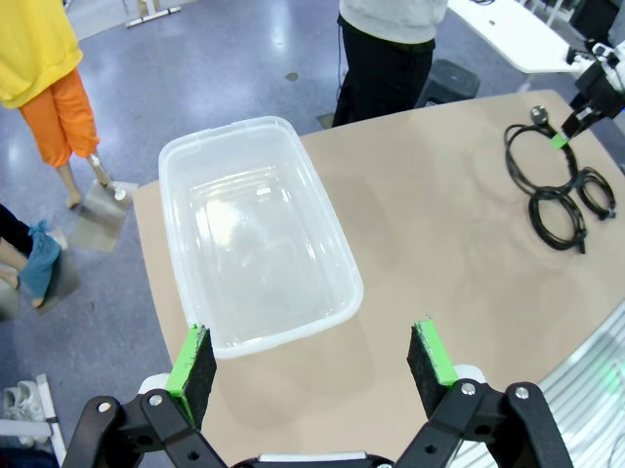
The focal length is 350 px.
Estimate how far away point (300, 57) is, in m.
2.15
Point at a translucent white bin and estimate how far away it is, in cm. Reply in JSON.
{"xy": [266, 268], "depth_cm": 53.3}
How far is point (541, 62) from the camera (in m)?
0.94
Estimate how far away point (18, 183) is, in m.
1.60
